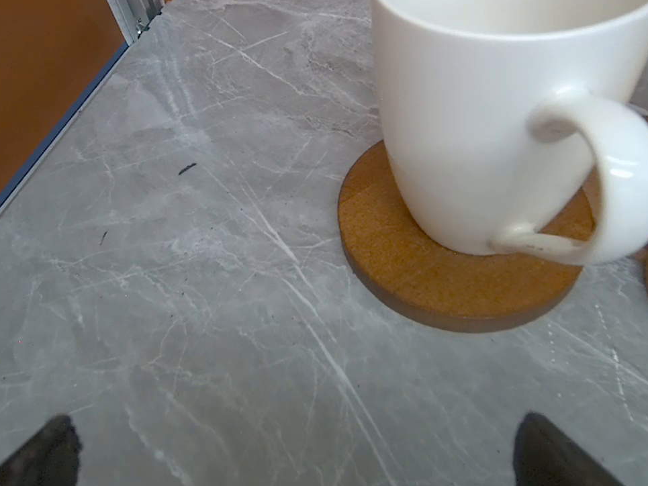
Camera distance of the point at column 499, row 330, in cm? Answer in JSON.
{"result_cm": 18.8}
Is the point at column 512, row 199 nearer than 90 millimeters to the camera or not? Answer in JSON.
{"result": false}
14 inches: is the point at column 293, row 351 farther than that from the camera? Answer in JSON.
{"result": false}
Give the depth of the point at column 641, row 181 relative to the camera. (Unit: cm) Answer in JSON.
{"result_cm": 10.1}
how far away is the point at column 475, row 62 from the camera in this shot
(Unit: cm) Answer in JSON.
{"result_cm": 11.2}
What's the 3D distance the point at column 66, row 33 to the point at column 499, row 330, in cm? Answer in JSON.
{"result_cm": 41.0}
